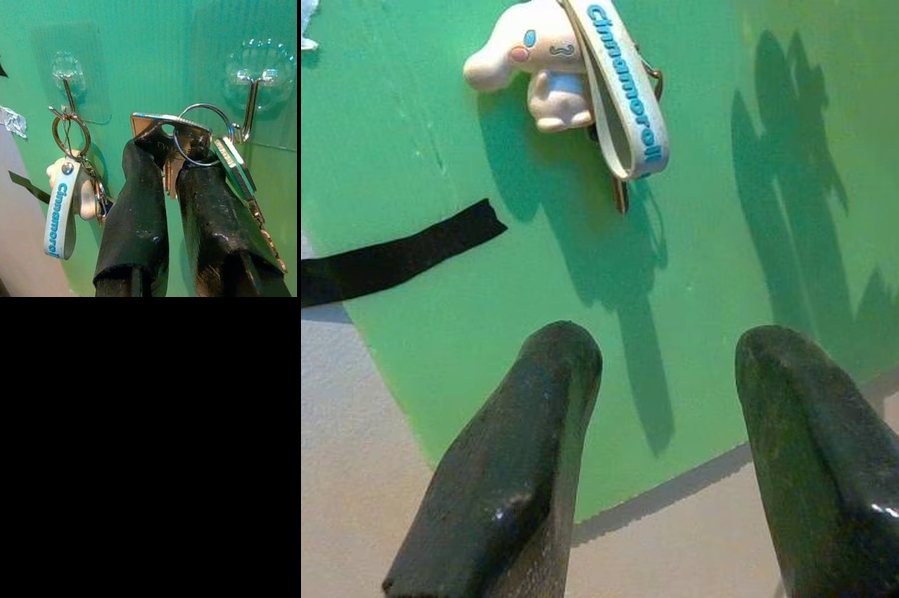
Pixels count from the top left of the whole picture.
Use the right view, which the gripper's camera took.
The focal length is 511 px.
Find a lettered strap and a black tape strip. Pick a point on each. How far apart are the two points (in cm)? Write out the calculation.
Lettered strap: at (621, 87), depth ≈ 14.7 cm
Black tape strip: at (346, 267), depth ≈ 18.1 cm
Offset across the image ≈ 11.1 cm
Depth offset = 18.1 - 14.7 = 3.4 cm
Total distance = √(offset across the image² + depth offset²) = √(11.1² + 3.4²) = 11.6 cm
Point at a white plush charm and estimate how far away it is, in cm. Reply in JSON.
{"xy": [534, 63], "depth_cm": 15.3}
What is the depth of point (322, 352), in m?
0.193
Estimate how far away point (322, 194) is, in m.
0.167
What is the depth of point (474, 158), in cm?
18.0
